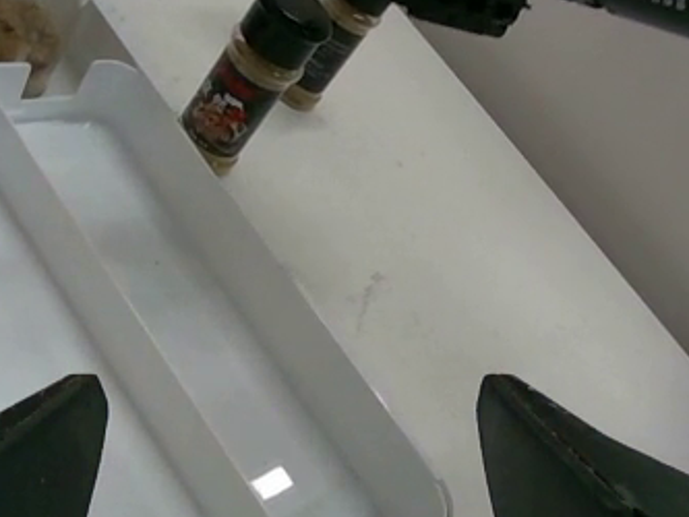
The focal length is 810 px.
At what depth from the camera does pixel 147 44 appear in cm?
48.3

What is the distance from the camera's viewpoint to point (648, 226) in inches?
28.08

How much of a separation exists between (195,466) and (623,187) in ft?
1.747

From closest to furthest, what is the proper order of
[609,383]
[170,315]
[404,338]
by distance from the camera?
[170,315] → [404,338] → [609,383]

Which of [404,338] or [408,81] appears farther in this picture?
[408,81]

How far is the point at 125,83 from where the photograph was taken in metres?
0.394

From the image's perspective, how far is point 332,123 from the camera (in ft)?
1.815

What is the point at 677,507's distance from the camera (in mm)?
83

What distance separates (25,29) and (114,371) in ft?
0.507

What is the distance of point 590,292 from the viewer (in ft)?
2.070

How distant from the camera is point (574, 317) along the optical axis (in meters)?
0.591

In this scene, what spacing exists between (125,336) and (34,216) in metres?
0.067

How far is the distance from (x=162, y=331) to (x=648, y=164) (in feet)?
1.650

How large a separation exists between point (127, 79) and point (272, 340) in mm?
145

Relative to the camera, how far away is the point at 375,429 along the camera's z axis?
1.146ft

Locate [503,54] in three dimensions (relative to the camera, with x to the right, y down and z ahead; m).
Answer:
(0.146, -0.187, 0.761)

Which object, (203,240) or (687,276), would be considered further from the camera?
(687,276)

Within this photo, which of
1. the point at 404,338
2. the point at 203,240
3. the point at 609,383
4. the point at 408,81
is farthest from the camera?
the point at 408,81

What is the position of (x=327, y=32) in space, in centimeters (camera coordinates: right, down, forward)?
(-0.8, -10.7, 38.9)

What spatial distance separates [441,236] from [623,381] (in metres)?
0.170

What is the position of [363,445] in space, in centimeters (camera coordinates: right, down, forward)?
(0.8, 8.3, 35.5)

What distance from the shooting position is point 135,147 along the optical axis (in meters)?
0.401

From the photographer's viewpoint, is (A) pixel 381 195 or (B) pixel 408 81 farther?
(B) pixel 408 81
